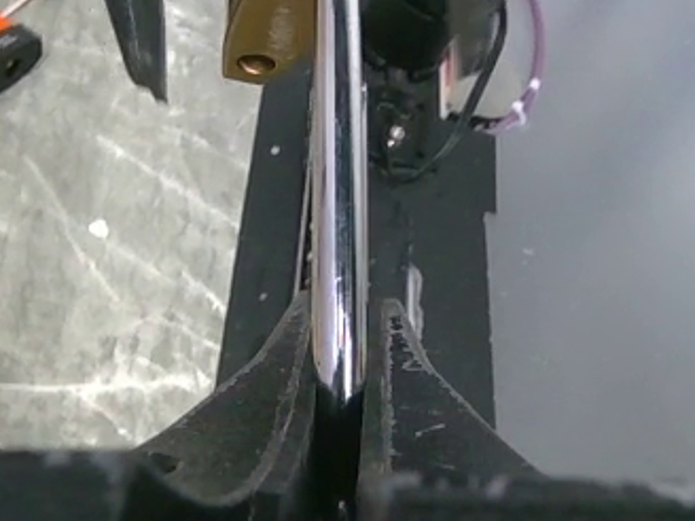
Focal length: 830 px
Q: In this picture, how far from the camera is pixel (617,519)?
A) 4.9 centimetres
B) 3.4 centimetres
A: B) 3.4 centimetres
Q: Pixel (130,147) is how far from pixel (217,189)?
A) 2.5 centimetres
B) 11.2 centimetres
C) 5.3 centimetres
D) 1.2 centimetres
A: C) 5.3 centimetres
Q: From where the camera stands, is pixel (191,331) or pixel (636,278) closer?
A) pixel (636,278)
B) pixel (191,331)
A: B) pixel (191,331)
Q: Between pixel (100,411) and pixel (443,352), which is further from where the shot was taken?
A) pixel (100,411)
B) pixel (443,352)
A: B) pixel (443,352)
Q: What is the true 3D distance from pixel (191,331) to pixel (100,411)?
A) 24.7 centimetres
B) 6.0 centimetres
C) 15.4 centimetres
D) 9.6 centimetres
A: B) 6.0 centimetres
Q: Give me the range from the camera to pixel (130,147).
A) 5.8 centimetres
B) 46.7 centimetres
C) 23.3 centimetres
D) 11.6 centimetres
A: B) 46.7 centimetres
Q: Estimate the distance from the camera to pixel (217,189).
A) 47.5 centimetres
B) 104.3 centimetres
A: A) 47.5 centimetres
